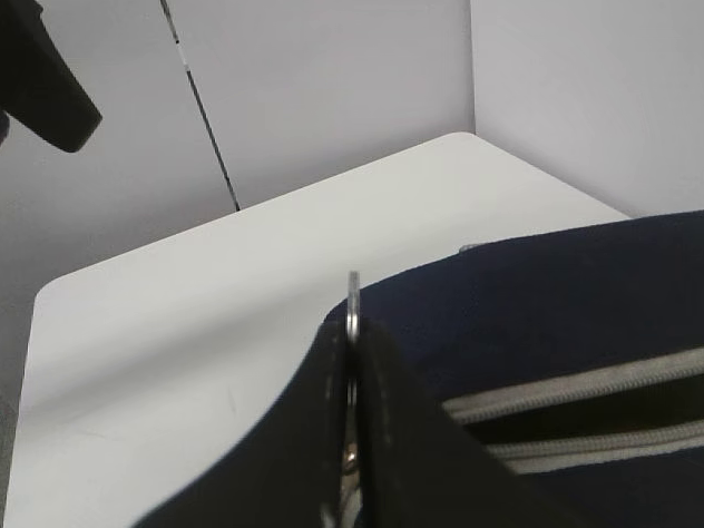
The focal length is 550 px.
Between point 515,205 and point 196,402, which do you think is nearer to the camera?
point 196,402

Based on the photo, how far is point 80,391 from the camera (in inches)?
21.02

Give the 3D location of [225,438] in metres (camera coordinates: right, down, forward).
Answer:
(-0.102, 0.141, 0.451)

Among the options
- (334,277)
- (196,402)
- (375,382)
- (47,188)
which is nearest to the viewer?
(375,382)

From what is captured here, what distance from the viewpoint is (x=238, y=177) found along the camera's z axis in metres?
0.808

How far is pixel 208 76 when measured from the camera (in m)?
0.715

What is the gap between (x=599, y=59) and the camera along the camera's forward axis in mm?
559

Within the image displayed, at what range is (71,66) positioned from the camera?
660mm

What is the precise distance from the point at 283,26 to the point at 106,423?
516 mm

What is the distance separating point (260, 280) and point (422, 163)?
31.7 cm

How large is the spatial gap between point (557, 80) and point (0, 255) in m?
0.753

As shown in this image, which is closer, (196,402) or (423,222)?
(196,402)

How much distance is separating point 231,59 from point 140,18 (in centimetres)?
11.5

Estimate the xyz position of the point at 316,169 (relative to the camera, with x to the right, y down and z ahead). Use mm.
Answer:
(-54, -146, 840)

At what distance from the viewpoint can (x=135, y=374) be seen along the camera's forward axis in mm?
534

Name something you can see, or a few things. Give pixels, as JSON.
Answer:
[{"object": "ring", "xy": [352, 302]}]

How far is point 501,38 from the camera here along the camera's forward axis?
0.710 metres

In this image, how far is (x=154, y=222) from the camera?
0.798 m
